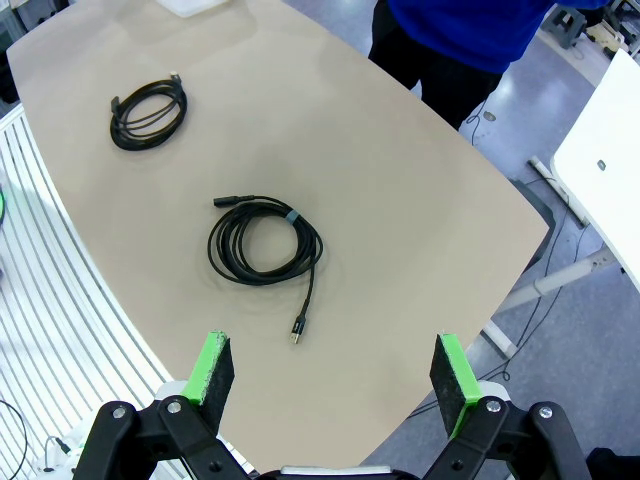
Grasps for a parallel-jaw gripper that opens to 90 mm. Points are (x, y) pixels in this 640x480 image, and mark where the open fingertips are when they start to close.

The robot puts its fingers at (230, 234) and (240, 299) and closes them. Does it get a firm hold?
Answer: No

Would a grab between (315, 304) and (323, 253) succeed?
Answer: No

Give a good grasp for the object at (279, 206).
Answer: [[208, 221], [251, 239]]

